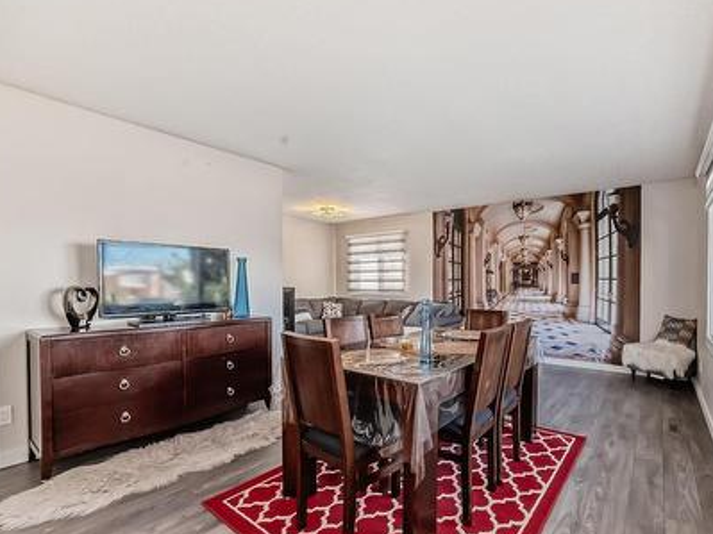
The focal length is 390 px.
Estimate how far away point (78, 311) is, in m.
2.59
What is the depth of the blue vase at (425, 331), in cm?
217.4
